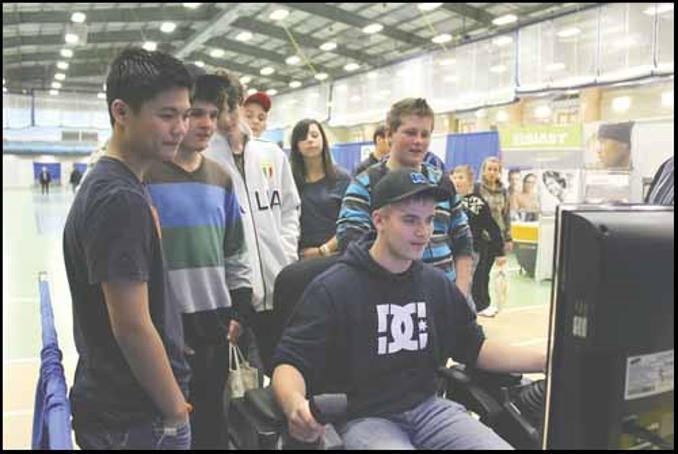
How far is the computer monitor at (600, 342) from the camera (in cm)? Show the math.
Opposite edges: (609, 205), (608, 449)
Physical span ~ 29.5 cm
Span in the image = sqrt((609 - 608)**2 + (449 - 205)**2) = 244 px
Focal length ~ 580 px
Distance = focal length * physical span / span in the image = 580 * 29.5 / 244 = 70.1 cm
